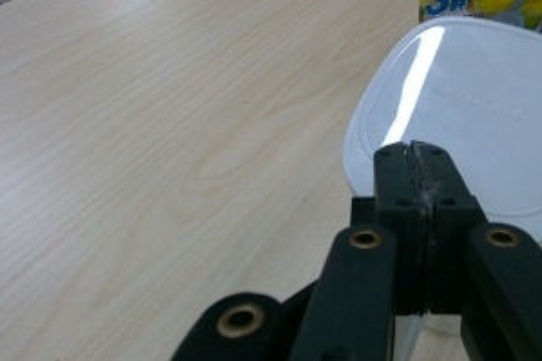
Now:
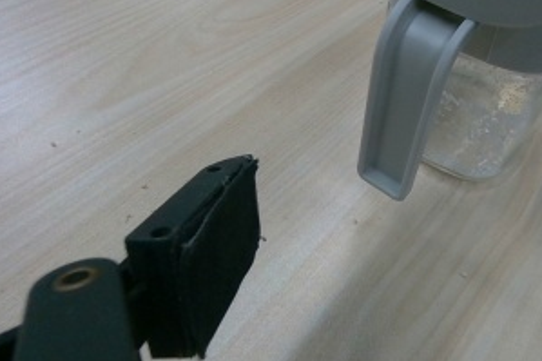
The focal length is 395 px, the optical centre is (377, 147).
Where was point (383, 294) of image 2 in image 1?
out of view
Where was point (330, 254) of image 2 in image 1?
out of view
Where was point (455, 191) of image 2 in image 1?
[443, 346]
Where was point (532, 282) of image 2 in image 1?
out of view
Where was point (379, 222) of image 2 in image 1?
out of view
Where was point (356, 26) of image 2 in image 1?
[331, 164]
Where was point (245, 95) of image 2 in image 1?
[235, 266]
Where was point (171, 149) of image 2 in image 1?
[172, 344]
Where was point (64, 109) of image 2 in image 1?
[62, 314]
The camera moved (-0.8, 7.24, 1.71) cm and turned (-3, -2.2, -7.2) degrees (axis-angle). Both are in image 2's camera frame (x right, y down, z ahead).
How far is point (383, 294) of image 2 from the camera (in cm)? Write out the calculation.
Match in image 1: out of view, so can't triangulate
Depth ≈ 15.0 cm
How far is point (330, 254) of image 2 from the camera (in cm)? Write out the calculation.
Match in image 1: out of view, so can't triangulate
Depth ≈ 15.8 cm
